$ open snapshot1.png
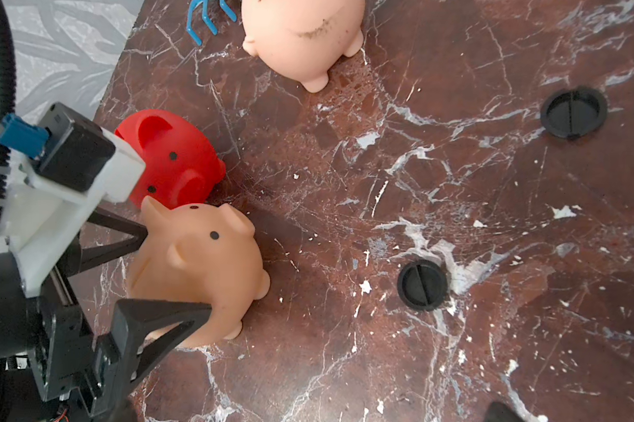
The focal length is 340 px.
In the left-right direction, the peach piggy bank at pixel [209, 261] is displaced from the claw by 7.6 cm to the left.
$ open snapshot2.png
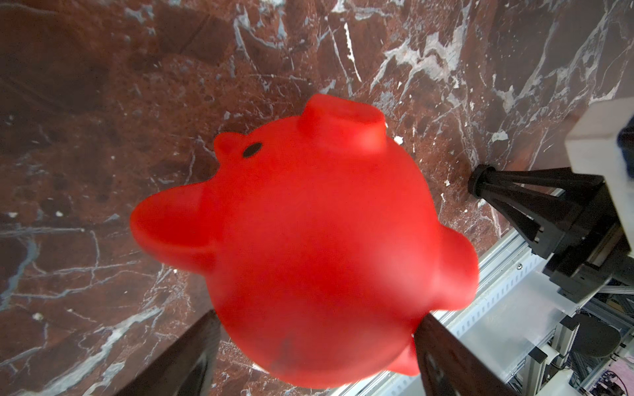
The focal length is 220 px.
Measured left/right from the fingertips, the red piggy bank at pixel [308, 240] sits 0.2 cm to the left.
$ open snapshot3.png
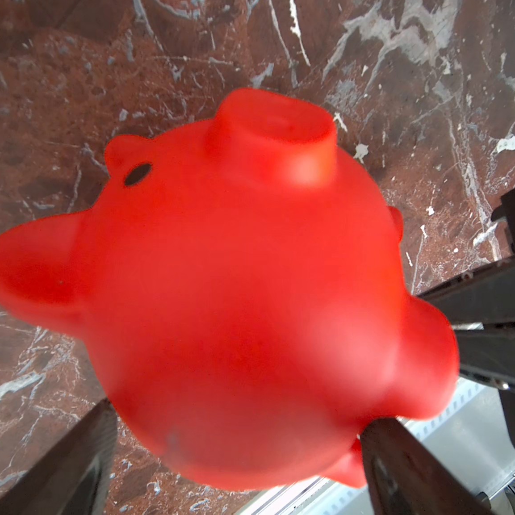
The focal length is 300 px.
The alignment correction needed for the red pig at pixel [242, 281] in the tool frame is 0.1 cm to the right and 5.4 cm up.
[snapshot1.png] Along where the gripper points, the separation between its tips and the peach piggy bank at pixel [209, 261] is 15.9 cm.
